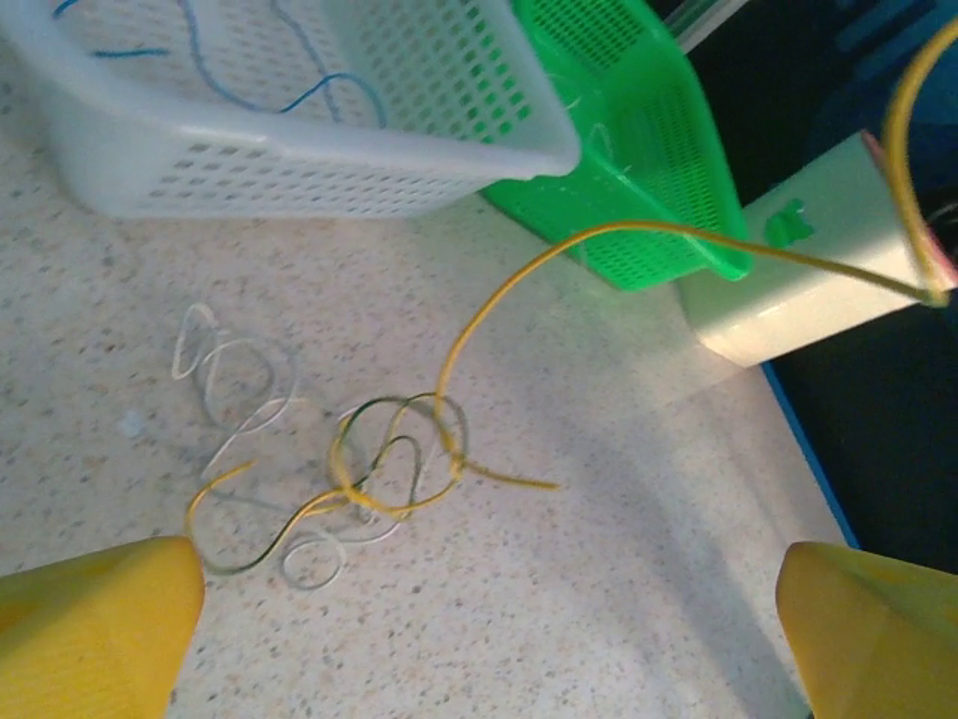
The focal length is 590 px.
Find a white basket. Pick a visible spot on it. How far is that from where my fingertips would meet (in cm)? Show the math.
Where the fingertips would meet: at (486, 572), depth ~ 9.3 cm
White basket: at (160, 120), depth ~ 15.7 cm
Forward = object depth - fingertip depth = 15.7 - 9.3 = 6.4 cm
Right of the fingertips ~ -8.8 cm
Down from the fingertips ~ -9.9 cm
Total distance = sqrt(forward**2 + right**2 + down**2) = sqrt(6.4**2 + (-8.8)**2 + (-9.9)**2) = 14.7 cm
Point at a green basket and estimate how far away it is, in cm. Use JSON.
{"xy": [623, 78], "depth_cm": 66.5}
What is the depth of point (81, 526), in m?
0.19
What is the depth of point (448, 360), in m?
0.34
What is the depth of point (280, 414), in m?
0.26
